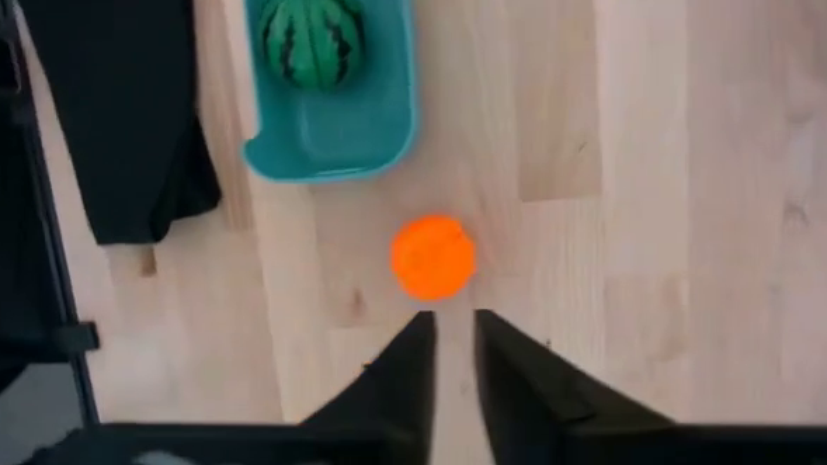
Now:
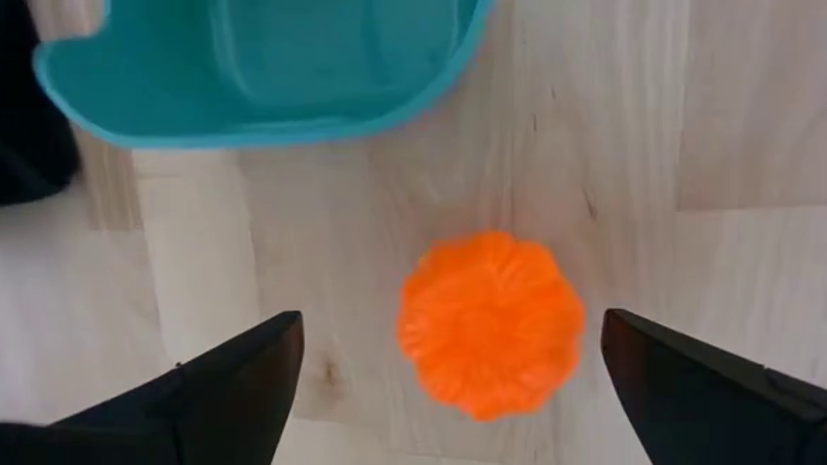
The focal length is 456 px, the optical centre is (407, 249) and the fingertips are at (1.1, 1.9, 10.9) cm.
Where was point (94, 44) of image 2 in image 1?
[261, 141]
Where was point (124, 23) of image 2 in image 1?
[268, 131]
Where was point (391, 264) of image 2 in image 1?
[387, 238]
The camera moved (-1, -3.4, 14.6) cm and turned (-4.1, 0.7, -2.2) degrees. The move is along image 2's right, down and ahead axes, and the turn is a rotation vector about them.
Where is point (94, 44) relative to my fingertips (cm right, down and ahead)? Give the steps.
Same point in image 1: (261, 141)
Lens distortion: small
Without the rotation = (261, 141) rotated by (4.1, -0.7, 2.2) degrees = (257, 100)
Shift in x = 257 − 94 = 163 px
Pixels from centre = 257 − 407 = -150 px
Depth = (focal length × move right − pixels from centre × move ahead) ÷ shift = (456 × (-1) − (-150) × 14.6) ÷ 163 = (-456 − (-2190)) ÷ 163 = 1734 ÷ 163 = 10.6 cm
Right of the camera = (x − centre x) × depth ÷ focal length = (94 − 407) × 10.6 ÷ 456 = -7.3 cm
Down from the camera = (y − centre y) × depth ÷ focal length = (44 − 249) × 10.6 ÷ 456 = -4.8 cm
From the fingertips = (right, down, depth) − fingertips = (-7.3, -4.8, 10.6) − (1.1, 1.9, 10.9) = (-8.4, -6.7, -0.3) cm
Between the fingers? no
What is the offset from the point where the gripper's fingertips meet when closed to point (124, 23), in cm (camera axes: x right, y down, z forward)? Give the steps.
Same point in image 1: (268, 131)
Lens distortion: small
Without the rotation = (268, 131) rotated by (4.1, -0.7, 2.2) degrees = (264, 89)
Shift in x = 264 − 124 = 140 px
Pixels from centre = 264 − 407 = -143 px
Depth = (focal length × move right − pixels from centre × move ahead) ÷ shift = (456 × (-1) − (-143) × 14.6) ÷ 140 = (-456 − (-2087.8)) ÷ 140 = 1631.8 ÷ 140 = 11.7 cm
Right of the camera = (x − centre x) × depth ÷ focal length = (124 − 407) × 11.7 ÷ 456 = -7.3 cm
Down from the camera = (y − centre y) × depth ÷ focal length = (23 − 249) × 11.7 ÷ 456 = -5.8 cm
From the fingertips = (right, down, depth) − fingertips = (-7.3, -5.8, 11.7) − (1.1, 1.9, 10.9) = (-8.4, -7.7, 0.8) cm
Between the fingers? no
